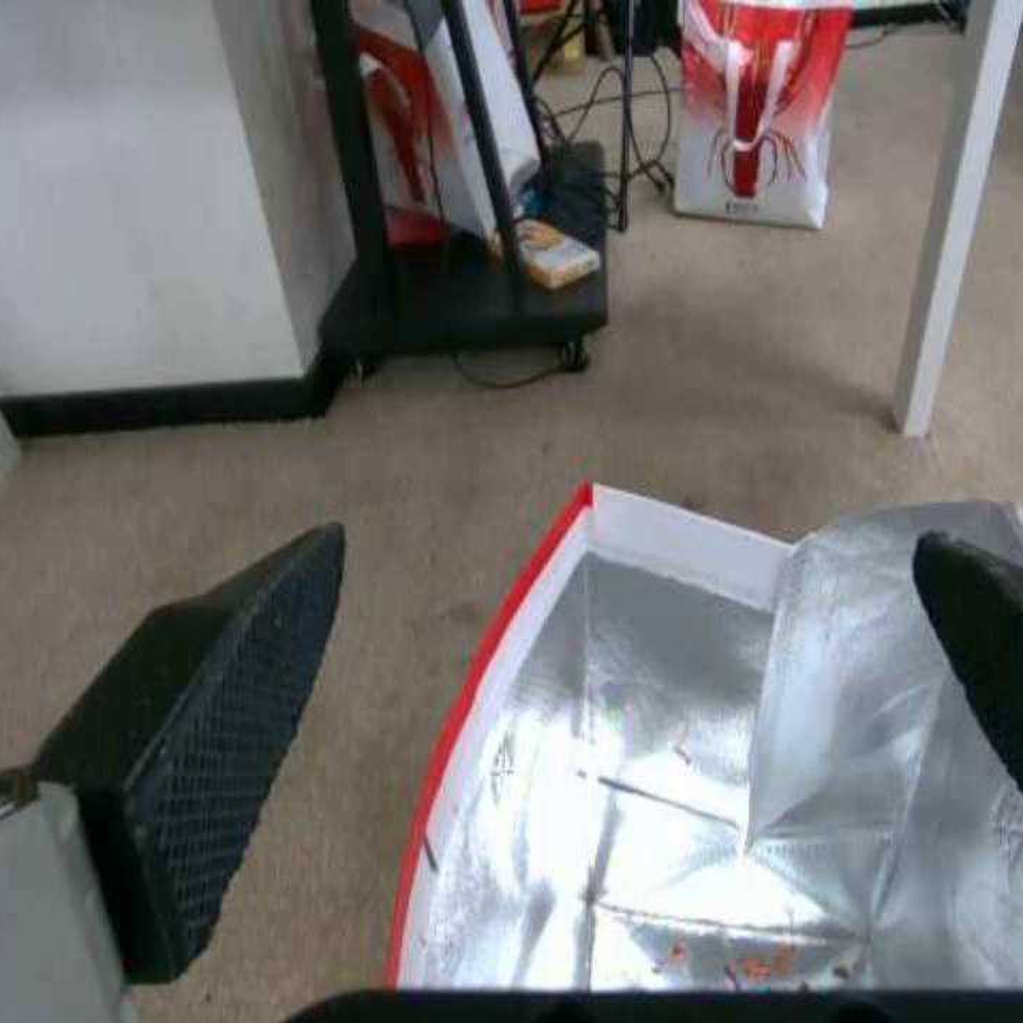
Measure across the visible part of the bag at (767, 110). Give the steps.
Real size ~ 26.2 cm
Opposite edges: (682, 104), (829, 115)
Size in the image = sqrt((829 - 682)**2 + (115 - 104)**2) = 147 px
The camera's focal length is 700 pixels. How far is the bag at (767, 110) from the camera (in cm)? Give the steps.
Distance = focal length * real size / size in the image = 700 * 26.2 / 147 = 124.8 cm
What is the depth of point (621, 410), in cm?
94.6
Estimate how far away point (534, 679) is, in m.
0.306
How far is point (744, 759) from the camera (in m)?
0.368
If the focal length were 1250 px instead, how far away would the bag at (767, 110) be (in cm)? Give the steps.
Distance = focal length * real size / size in the image = 1250 * 26.2 / 147 = 222.8 cm
